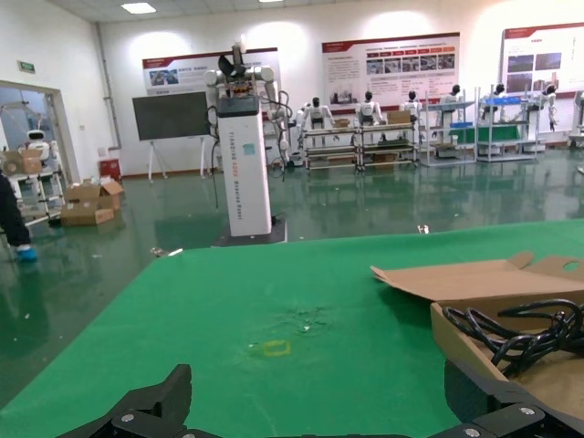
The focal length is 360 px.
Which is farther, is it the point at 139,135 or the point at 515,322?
the point at 139,135

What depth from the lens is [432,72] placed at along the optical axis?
20.649ft

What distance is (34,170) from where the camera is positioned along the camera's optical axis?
14.029ft

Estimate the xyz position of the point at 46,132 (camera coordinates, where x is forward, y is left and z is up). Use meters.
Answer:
(5.614, 3.844, 1.339)

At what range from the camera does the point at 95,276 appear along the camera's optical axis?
2.843 meters

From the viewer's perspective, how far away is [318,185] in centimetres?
489.2

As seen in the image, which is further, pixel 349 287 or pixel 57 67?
pixel 57 67

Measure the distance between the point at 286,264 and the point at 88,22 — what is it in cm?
747.8

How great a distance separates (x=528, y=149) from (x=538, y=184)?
2102 millimetres

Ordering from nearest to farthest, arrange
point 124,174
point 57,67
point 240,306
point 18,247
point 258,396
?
point 258,396, point 240,306, point 18,247, point 57,67, point 124,174

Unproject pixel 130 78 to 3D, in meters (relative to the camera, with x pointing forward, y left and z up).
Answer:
(6.563, 2.946, 2.555)

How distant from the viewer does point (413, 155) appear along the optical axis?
19.071 feet

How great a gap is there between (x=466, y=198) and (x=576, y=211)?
95.8 cm

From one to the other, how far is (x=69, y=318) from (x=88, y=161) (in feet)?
15.388

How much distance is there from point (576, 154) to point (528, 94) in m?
1.255

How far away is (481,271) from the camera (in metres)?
0.671

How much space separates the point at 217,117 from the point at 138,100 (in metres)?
4.244

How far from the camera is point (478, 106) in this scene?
18.682 ft

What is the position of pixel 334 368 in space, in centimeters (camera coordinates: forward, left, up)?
(46.1, -5.8, -19.5)

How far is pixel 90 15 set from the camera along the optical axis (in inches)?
241.69

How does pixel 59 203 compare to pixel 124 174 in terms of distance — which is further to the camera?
pixel 124 174

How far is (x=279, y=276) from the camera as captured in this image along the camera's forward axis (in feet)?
2.391

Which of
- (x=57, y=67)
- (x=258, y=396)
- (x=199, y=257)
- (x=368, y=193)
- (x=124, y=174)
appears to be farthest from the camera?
(x=124, y=174)
